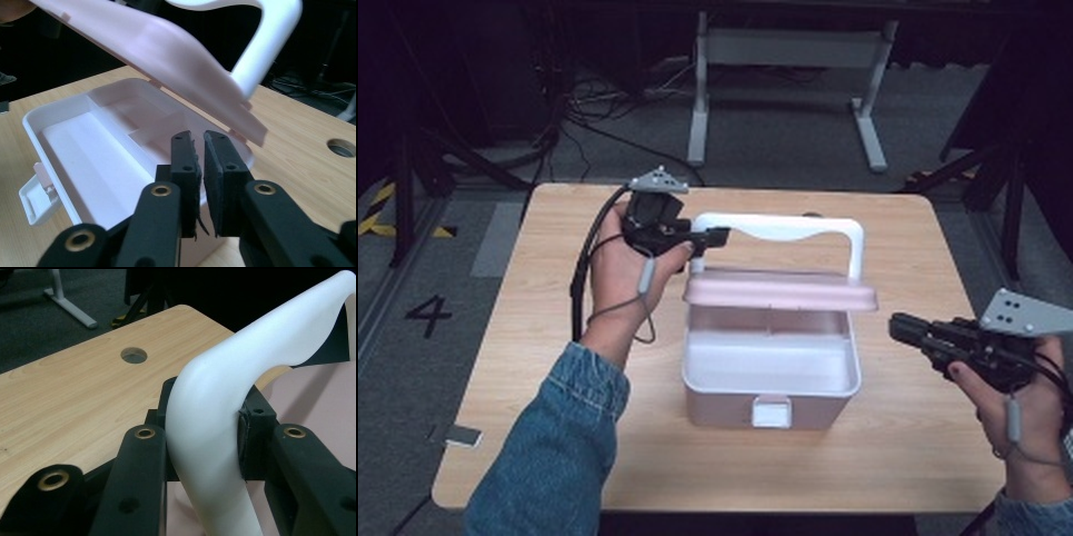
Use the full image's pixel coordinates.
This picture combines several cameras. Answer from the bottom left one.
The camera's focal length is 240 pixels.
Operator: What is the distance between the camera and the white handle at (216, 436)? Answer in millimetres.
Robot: Its depth is about 86 mm.
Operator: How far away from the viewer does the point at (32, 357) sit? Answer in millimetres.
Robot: It's about 1314 mm away.
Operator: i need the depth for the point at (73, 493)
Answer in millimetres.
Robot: 59 mm, roughly.
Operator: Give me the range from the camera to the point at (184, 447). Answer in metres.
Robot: About 0.087 m from the camera.
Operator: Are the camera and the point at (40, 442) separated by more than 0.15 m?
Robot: Yes
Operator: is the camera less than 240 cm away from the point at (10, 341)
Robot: Yes
